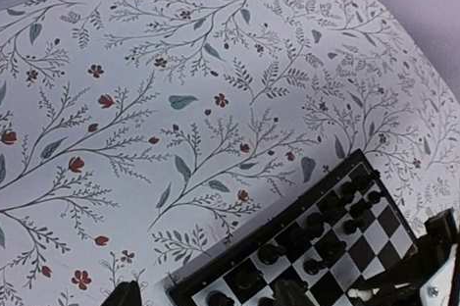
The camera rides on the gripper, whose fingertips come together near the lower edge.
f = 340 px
the floral table cloth near x=95, y=131 forward distance from tips along the approach axis: 22.0 cm
sideways alignment to the floral table cloth near x=95, y=131: 11.0 cm to the left
